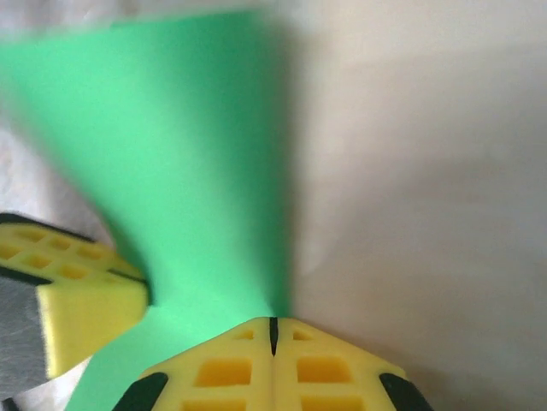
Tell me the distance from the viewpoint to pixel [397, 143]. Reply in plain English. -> The estimated depth of pixel [397, 143] from the camera is 0.066 metres.
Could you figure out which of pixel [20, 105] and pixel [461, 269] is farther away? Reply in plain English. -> Between pixel [20, 105] and pixel [461, 269], the more distant from the lens is pixel [20, 105].
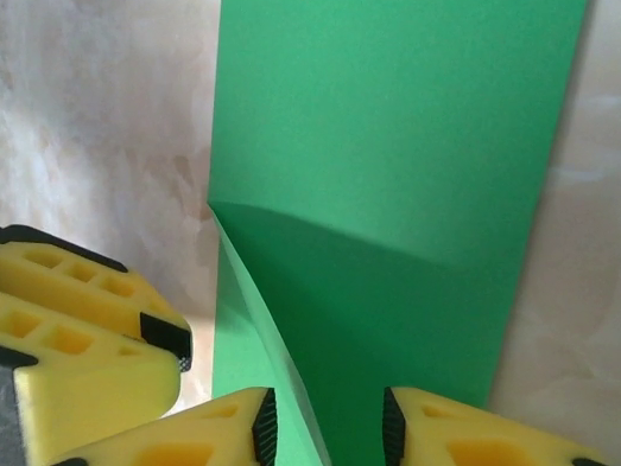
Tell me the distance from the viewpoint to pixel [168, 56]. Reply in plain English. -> The estimated depth of pixel [168, 56] from the camera is 0.159 metres.
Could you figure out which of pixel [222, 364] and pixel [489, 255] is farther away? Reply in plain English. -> Between pixel [222, 364] and pixel [489, 255], the more distant from the lens is pixel [222, 364].
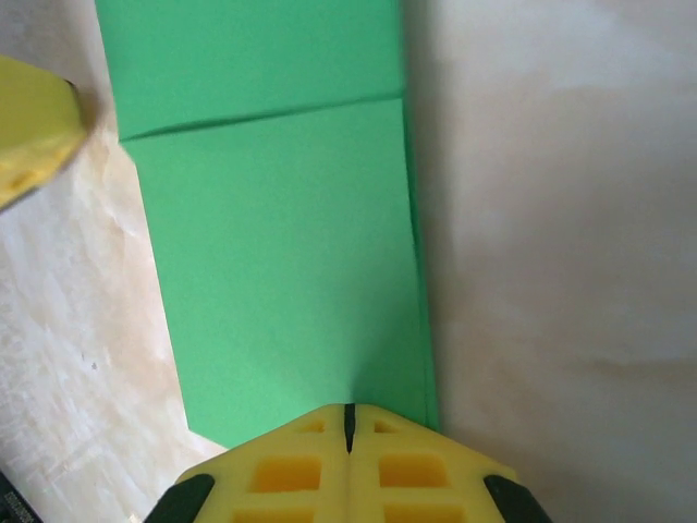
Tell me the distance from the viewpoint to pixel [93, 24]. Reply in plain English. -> The estimated depth of pixel [93, 24] from the camera is 0.120 metres.
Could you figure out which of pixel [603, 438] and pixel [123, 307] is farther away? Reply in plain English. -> Between pixel [603, 438] and pixel [123, 307], the more distant from the lens is pixel [123, 307].
